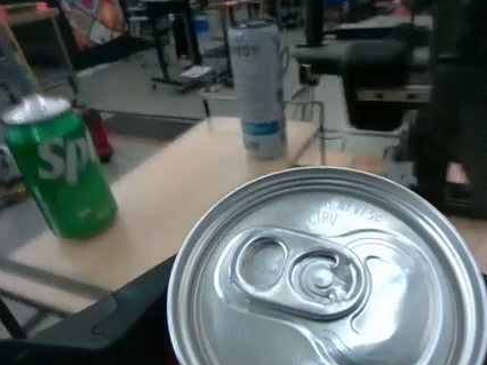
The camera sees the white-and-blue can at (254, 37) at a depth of 0.391m.
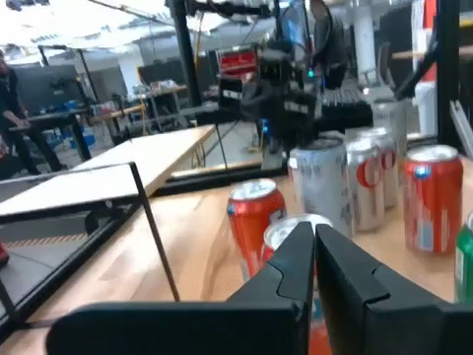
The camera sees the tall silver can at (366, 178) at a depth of 0.431m.
